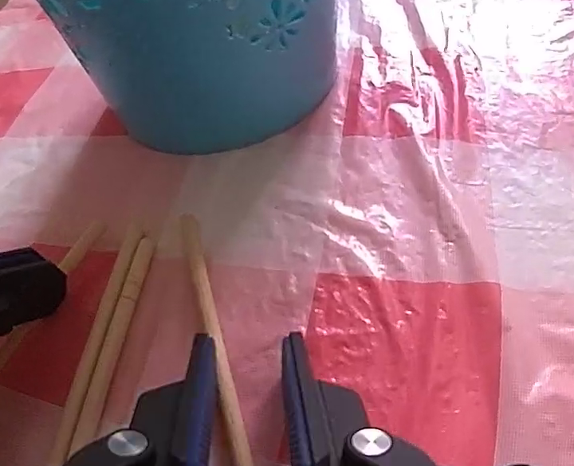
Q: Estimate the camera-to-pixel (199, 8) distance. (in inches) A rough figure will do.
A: 5
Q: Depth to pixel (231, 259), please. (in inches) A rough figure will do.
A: 6
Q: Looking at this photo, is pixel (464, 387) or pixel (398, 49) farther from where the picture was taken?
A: pixel (398, 49)
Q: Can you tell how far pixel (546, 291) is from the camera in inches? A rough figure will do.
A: 5
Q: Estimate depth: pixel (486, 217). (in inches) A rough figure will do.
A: 6
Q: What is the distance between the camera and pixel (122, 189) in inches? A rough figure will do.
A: 7
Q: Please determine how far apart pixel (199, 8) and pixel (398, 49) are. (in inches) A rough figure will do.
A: 4
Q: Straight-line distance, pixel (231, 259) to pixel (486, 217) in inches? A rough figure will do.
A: 3
